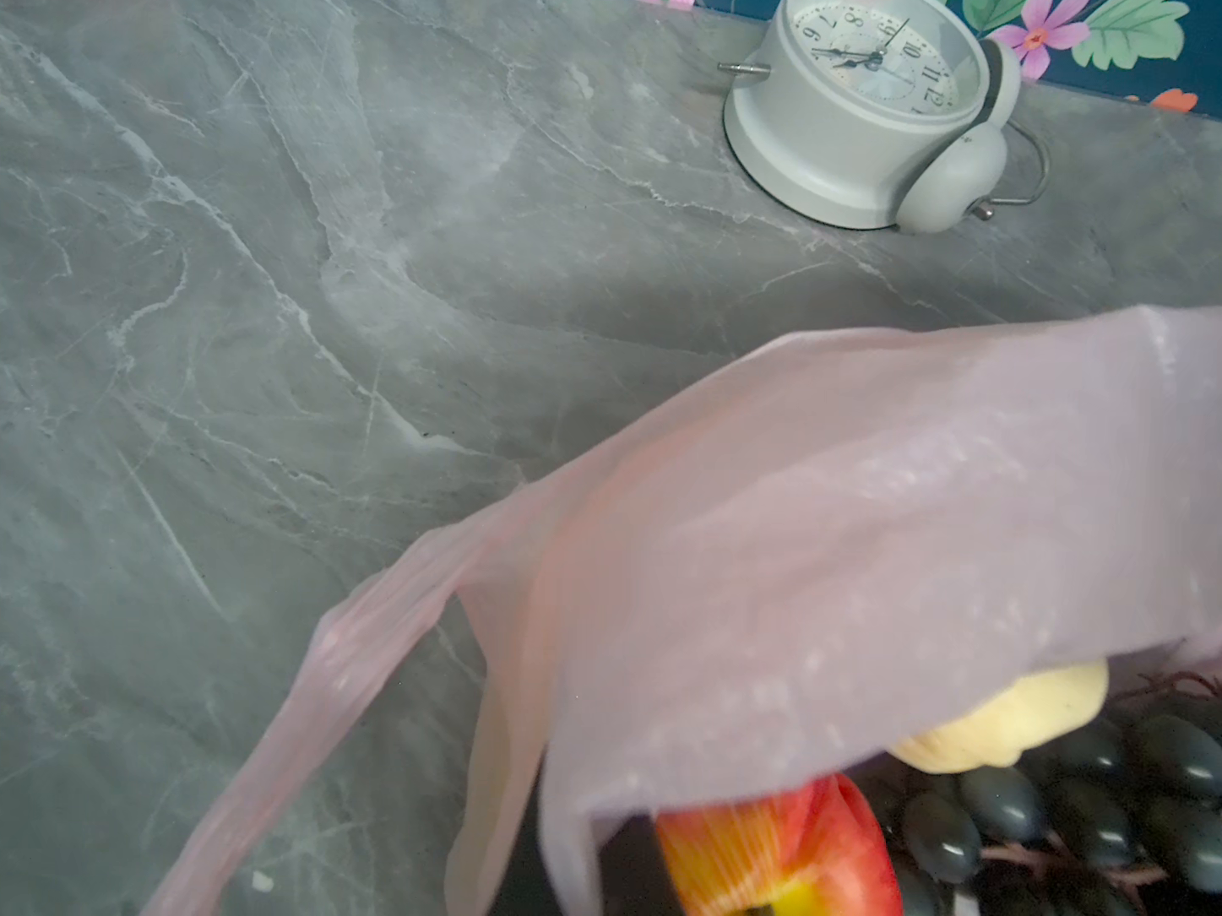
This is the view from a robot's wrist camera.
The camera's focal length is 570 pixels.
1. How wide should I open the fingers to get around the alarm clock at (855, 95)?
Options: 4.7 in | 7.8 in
4.7 in
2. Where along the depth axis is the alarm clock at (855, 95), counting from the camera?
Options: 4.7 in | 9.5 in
9.5 in
